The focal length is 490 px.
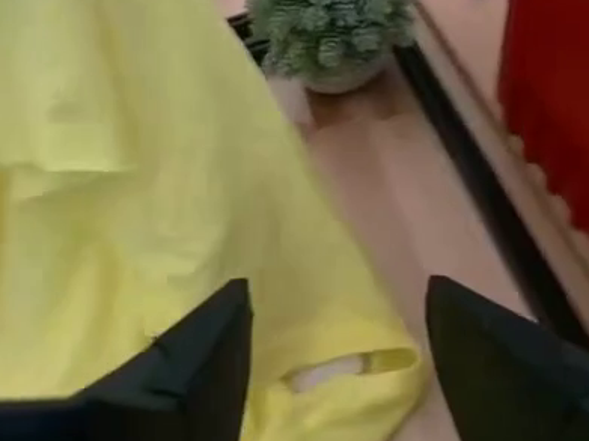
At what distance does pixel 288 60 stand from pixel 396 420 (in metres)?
0.290

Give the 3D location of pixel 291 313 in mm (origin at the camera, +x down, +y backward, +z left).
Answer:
(62, -325, 2)

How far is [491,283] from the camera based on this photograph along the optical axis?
13.23 inches

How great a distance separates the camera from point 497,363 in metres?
0.076

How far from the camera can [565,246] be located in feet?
1.088

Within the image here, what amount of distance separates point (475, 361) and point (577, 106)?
259 millimetres

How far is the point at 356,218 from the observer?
1.285ft

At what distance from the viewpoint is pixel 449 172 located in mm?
395

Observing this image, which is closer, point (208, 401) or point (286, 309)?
point (208, 401)

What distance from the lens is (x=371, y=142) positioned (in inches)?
17.00

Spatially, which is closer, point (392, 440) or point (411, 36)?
point (392, 440)

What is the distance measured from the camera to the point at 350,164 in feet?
1.390

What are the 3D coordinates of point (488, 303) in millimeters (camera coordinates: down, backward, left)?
(15, -90, -36)

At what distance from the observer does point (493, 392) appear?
0.254ft

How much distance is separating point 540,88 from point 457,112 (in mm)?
97

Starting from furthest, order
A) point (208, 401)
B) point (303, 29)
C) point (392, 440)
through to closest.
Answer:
point (303, 29) > point (392, 440) > point (208, 401)

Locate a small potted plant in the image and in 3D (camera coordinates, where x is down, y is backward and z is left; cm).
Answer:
(329, 15), at (-15.6, -37.1, -2.6)

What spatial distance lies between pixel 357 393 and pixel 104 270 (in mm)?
195
